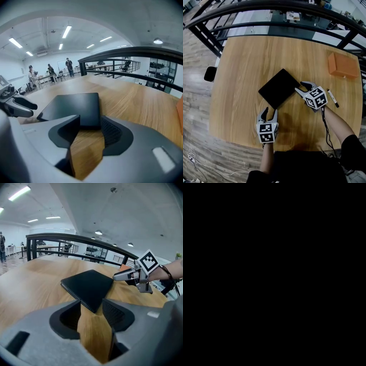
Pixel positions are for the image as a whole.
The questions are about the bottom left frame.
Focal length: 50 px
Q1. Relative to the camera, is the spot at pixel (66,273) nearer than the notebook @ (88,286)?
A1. no

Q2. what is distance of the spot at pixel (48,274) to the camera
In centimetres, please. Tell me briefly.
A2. The spot at pixel (48,274) lies at roughly 20.3 centimetres from the camera.

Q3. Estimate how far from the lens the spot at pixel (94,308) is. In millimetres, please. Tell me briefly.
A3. The distance from the camera to the spot at pixel (94,308) is 122 millimetres.

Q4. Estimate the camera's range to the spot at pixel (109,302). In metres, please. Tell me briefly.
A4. The spot at pixel (109,302) is at a depth of 0.071 metres.

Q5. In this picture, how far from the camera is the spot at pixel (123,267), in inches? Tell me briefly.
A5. Seen from the camera, the spot at pixel (123,267) lies at a depth of 19.8 inches.

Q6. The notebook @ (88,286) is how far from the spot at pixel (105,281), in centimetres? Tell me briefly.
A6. Going straight from the spot at pixel (105,281) to the notebook @ (88,286) covers 10.4 centimetres.

